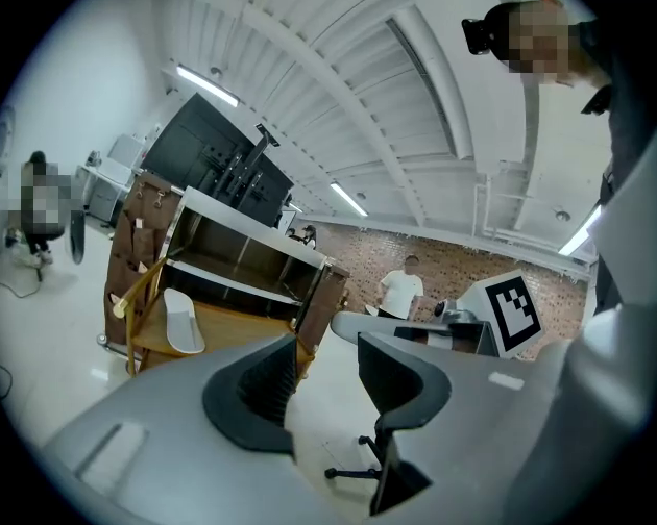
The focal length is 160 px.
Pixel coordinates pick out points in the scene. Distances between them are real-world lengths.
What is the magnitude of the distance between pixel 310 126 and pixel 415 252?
3124 millimetres

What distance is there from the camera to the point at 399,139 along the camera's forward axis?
163.2cm

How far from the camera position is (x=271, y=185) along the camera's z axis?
4.338ft

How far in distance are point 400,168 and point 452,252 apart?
6.276ft

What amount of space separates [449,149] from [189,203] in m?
2.109

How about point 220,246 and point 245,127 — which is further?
point 245,127

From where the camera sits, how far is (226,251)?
96.1 centimetres

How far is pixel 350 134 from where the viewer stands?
76.71 inches

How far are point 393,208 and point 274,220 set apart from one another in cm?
304.8

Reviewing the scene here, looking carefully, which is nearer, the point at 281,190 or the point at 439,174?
the point at 281,190

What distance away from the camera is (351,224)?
4.516m

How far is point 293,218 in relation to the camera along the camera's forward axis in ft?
9.249

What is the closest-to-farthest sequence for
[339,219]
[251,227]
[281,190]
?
1. [251,227]
2. [281,190]
3. [339,219]

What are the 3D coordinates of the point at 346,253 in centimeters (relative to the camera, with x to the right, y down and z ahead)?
(50.8, -24.8, 435.5)

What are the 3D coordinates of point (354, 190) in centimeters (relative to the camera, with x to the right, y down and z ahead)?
(60.9, -173.5, 352.9)

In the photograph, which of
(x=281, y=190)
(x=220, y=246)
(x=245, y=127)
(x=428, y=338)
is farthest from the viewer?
(x=245, y=127)

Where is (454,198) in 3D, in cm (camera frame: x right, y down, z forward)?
(211.0, -107.3, 211.6)

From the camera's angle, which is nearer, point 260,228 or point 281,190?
point 260,228

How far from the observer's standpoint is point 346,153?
241.2cm

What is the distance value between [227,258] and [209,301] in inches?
12.97

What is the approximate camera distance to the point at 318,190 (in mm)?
4252

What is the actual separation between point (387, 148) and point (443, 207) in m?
1.619

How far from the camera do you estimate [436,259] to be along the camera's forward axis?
9.202 ft
